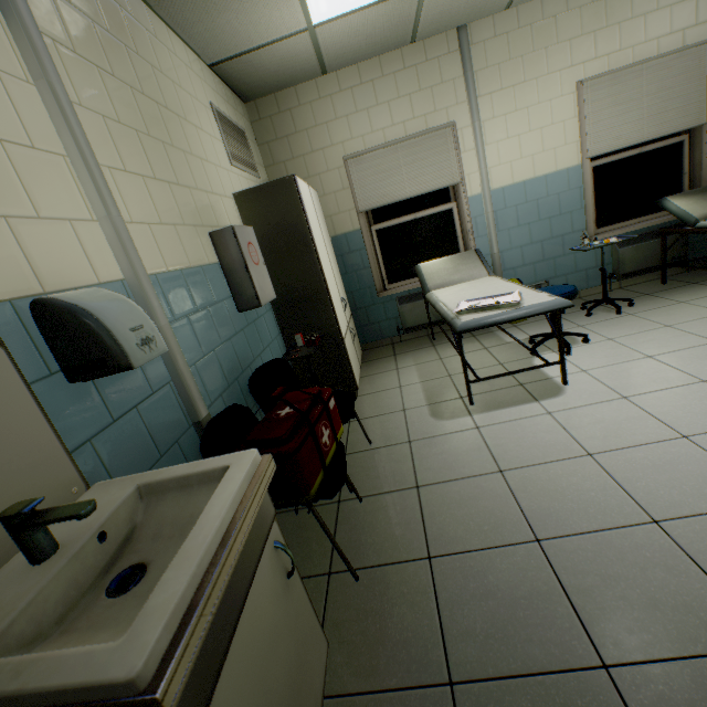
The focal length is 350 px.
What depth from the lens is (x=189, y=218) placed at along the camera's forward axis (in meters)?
2.26

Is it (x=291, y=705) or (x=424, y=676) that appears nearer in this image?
(x=291, y=705)

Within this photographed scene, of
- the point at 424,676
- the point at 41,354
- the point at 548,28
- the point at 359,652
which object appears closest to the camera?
the point at 41,354

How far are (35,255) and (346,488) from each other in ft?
6.41

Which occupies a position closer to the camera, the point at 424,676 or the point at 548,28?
the point at 424,676

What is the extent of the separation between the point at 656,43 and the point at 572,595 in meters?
5.45

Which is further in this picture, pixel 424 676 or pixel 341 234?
pixel 341 234

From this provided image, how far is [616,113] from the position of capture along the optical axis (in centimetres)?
396

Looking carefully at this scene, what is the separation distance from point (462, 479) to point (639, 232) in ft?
14.1

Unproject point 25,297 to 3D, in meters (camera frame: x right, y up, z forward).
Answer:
(-1.04, 0.18, 1.12)

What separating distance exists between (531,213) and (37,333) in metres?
4.86

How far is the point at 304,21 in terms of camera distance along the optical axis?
117 inches

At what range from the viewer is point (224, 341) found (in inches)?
91.4

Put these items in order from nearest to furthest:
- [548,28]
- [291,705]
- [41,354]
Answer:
[291,705] → [41,354] → [548,28]

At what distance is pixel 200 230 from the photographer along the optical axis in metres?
2.36

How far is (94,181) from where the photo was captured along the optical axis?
1.46 metres

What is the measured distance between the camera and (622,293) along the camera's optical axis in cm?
438

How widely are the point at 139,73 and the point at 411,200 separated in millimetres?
3204

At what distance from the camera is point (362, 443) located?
278cm

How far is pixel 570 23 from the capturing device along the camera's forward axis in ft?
12.4

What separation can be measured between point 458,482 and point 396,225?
3502mm

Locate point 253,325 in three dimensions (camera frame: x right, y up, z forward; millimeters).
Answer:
(-807, 227, 2854)

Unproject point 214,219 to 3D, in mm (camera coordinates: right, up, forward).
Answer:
(-1027, 994, 2619)
